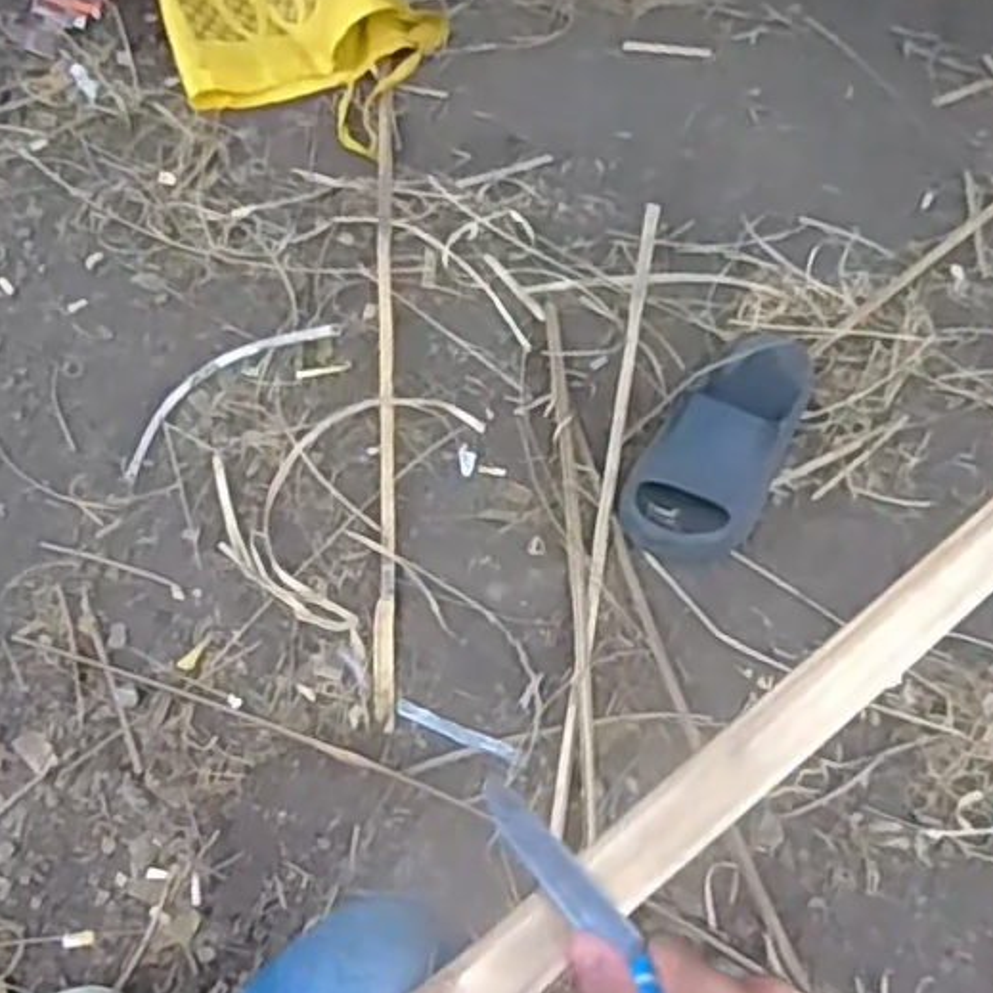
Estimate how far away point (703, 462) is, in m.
1.06
